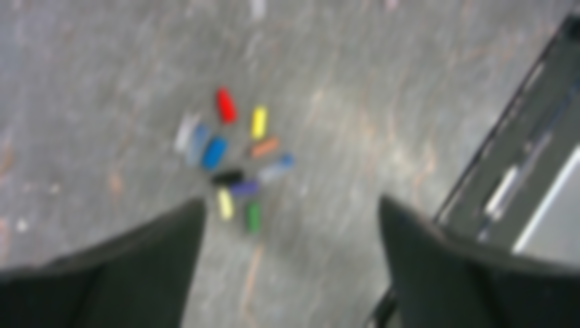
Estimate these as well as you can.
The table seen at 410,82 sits thirty-five centimetres from the camera.
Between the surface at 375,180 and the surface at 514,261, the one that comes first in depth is the surface at 514,261.
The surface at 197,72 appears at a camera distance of thirty-one centimetres.
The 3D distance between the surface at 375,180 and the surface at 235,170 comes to sixteen centimetres.
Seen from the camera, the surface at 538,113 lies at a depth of thirty-nine centimetres.
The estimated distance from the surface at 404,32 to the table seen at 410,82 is six centimetres.
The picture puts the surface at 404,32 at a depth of thirty-five centimetres.
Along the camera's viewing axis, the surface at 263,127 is thirty-two centimetres out.
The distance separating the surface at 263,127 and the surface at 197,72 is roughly nine centimetres.
